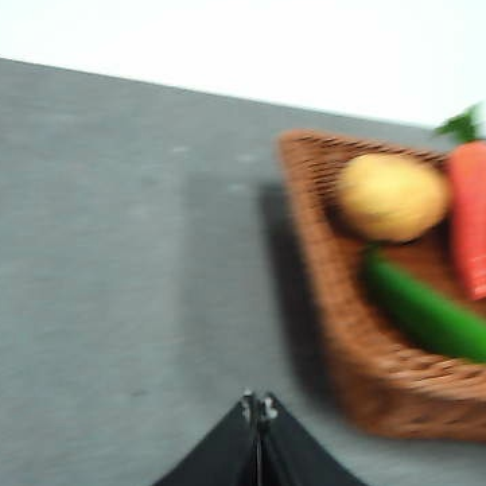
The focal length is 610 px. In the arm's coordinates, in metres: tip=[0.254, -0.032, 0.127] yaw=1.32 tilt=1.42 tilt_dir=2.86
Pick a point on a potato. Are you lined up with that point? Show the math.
Potato: pixel (393, 195)
Going straight down, the gripper lands: below the picture
Offset right in the picture ≈ 0.102 m
Offset up in the picture ≈ 0.294 m
Picture right, in the arm's axes = (cos(yaw), sin(yaw)) = (cos(1.32), sin(1.32)) = (0.248, 0.969)
Picture up, in the arm's axes = (-sin(yaw), cos(yaw)) = (-0.969, 0.248)
Move = offset right × picture right + offset up × picture up = 0.102 × (0.248, 0.969) + 0.294 × (-0.969, 0.248) = (-0.260, 0.172) m
Goal = tip + move = (0.254, -0.032) + (-0.260, 0.172) = (-0.006, 0.140) m
Distance to move = √((-0.260)² + 0.172²) = 0.312 m
Lined up (within 0.02 m)? 0.312 ≥ 0.02, so no
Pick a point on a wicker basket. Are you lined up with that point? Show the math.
Wicker basket: pixel (451, 397)
Going straight down, the gripper lands: below the picture
Offset right in the picture ≈ 0.094 m
Offset up in the picture ≈ 0.097 m
Picture right, in the arm's axes = (cos(yaw), sin(yaw)) = (cos(1.32), sin(1.32)) = (0.248, 0.969)
Picture up, in the arm's axes = (-sin(yaw), cos(yaw)) = (-0.969, 0.248)
Move = offset right × picture right + offset up × picture up = 0.094 × (0.248, 0.969) + 0.097 × (-0.969, 0.248) = (-0.071, 0.115) m
Goal = tip + move = (0.254, -0.032) + (-0.071, 0.115) = (0.183, 0.083) m
Distance to move = √((-0.071)² + 0.115²) = 0.135 m
Lined up (within 0.02 m)? 0.135 ≥ 0.02, so no
